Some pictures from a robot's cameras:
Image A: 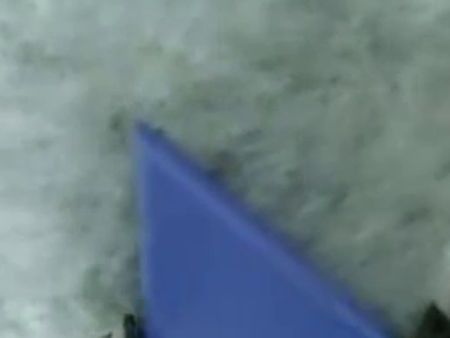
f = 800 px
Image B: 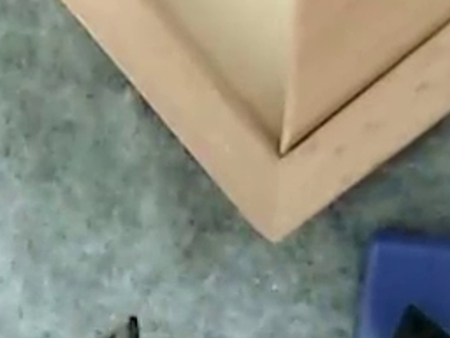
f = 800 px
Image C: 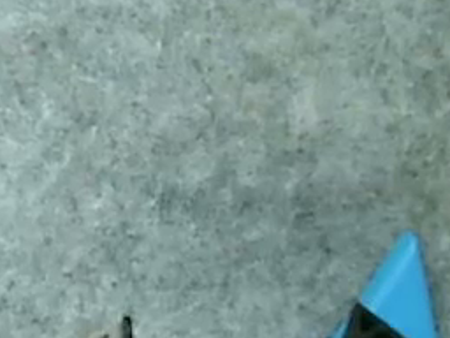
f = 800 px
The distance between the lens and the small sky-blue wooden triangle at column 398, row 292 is 13.8 centimeters.
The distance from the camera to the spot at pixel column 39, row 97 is 13.7 centimeters.
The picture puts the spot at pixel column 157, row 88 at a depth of 13.9 centimeters.
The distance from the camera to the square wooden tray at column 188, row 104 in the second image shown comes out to 11.1 centimeters.
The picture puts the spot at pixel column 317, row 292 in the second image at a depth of 12.4 centimeters.
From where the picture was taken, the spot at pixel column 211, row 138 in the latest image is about 14.0 centimeters away.
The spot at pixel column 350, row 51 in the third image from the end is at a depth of 10.6 centimeters.
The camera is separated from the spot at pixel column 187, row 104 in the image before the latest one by 11.1 centimeters.
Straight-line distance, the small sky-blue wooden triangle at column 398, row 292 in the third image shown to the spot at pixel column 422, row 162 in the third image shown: 2.4 centimeters.
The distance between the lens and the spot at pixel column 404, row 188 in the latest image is 14.4 centimeters.
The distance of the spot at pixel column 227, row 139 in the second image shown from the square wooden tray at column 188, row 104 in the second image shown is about 0.7 centimeters.
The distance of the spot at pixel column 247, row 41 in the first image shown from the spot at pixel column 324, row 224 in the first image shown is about 2.8 centimeters.
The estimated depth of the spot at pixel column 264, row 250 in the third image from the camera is 14.2 centimeters.
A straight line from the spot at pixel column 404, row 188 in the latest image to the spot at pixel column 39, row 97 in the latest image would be 6.6 centimeters long.
